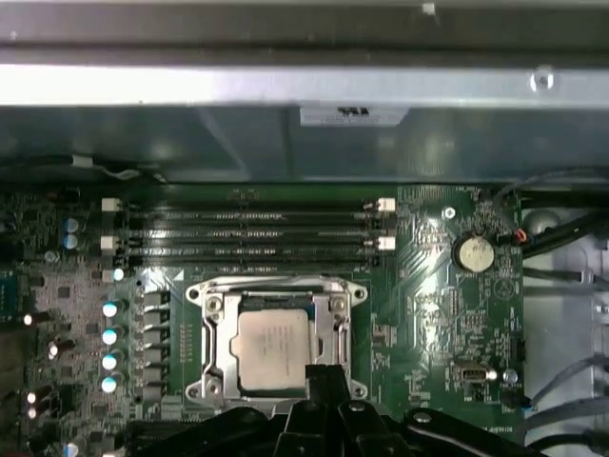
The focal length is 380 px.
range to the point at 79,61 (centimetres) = 6.7
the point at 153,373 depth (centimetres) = 20.7
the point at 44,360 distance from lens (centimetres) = 21.2
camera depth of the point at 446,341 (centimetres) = 21.7
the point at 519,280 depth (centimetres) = 21.9
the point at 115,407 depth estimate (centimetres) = 21.2
